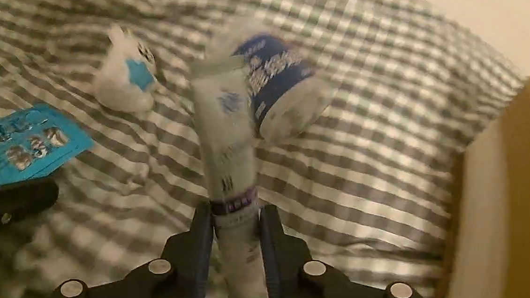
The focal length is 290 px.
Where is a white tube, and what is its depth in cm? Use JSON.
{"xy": [224, 126], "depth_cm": 8.8}
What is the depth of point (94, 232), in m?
0.13
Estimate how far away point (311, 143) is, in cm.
20.6
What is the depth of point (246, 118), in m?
0.09
